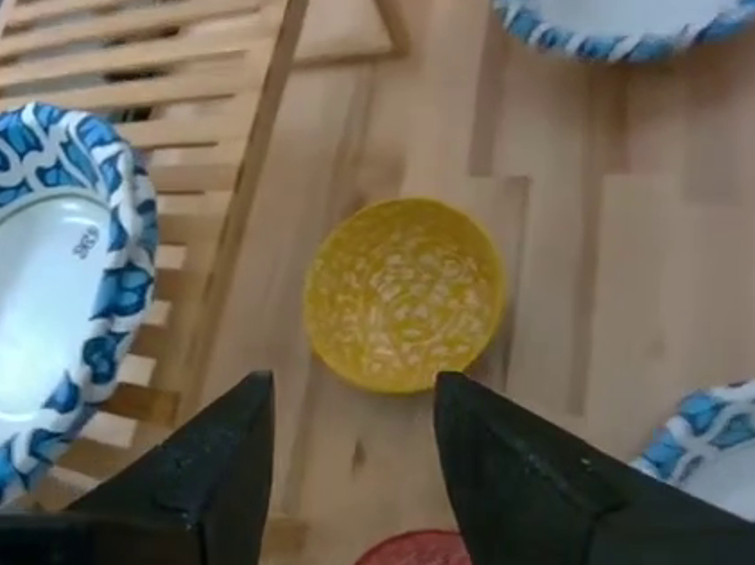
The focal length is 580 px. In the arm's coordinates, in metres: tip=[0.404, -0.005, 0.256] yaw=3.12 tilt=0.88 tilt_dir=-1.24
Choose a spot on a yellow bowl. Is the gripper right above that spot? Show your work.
Yellow bowl: at (402, 298)
Spot straight below the gripper: (504, 515)
Offset right in the picture ≈ -0.044 m
Offset up in the picture ≈ 0.138 m
Picture right, in the arm's axes = (cos(yaw), sin(yaw)) = (cos(3.12), sin(3.12)) = (-1.000, 0.022)
Picture up, in the arm's axes = (-sin(yaw), cos(yaw)) = (-0.022, -1.000)
Move = offset right · picture right + offset up · picture up = -0.044 · (-1.000, 0.022) + 0.138 · (-0.022, -1.000) = (0.041, -0.139) m
Target = tip + move = (0.404, -0.005) + (0.041, -0.139) = (0.445, -0.144) m
Distance to move = √(0.041² + (-0.139)²) = 0.145 m
Lined up (within 0.02 m)? 0.145 ≥ 0.02, so no
